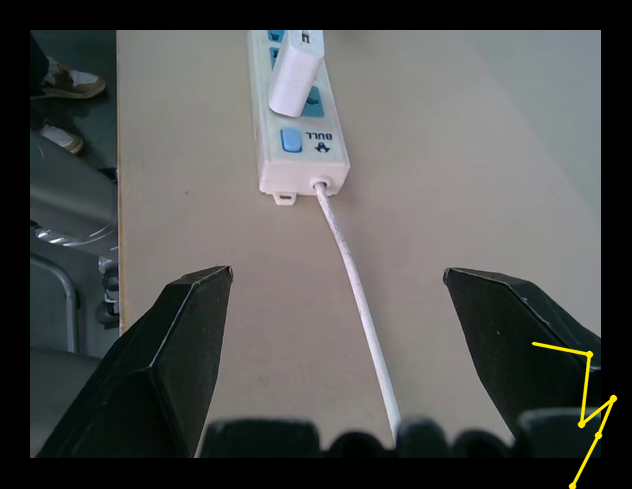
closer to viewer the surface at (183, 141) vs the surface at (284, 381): the surface at (284, 381)
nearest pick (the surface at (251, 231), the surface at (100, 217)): the surface at (251, 231)
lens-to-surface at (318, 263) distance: 23 centimetres
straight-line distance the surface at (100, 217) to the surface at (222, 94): 27 centimetres
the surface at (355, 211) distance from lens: 26 centimetres
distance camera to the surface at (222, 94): 29 centimetres
